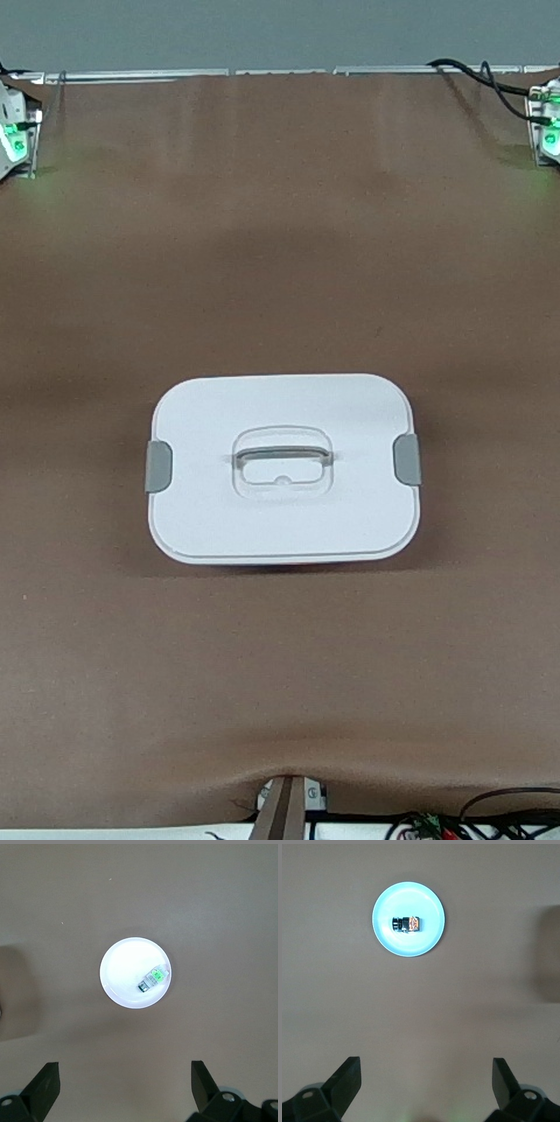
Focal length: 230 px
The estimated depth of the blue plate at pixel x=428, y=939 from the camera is 59.1 cm.
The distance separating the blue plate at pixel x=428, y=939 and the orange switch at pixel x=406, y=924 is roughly 7.0 cm.
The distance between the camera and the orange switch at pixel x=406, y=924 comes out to 57.3 cm.
